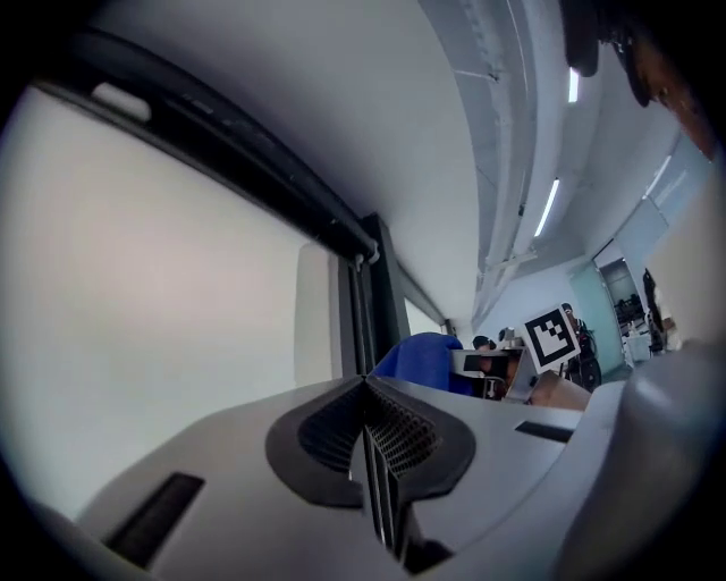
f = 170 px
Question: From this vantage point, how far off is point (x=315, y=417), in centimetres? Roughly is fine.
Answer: Approximately 6 cm.

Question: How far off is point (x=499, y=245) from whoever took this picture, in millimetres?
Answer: It's roughly 915 mm from the lens.

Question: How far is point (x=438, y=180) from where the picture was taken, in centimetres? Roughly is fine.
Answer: I'd say 32 cm.

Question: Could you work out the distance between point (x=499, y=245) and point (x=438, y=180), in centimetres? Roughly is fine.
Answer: Approximately 93 cm.

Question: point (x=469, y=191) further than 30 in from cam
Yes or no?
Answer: no

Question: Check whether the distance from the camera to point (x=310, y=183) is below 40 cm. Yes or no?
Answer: yes

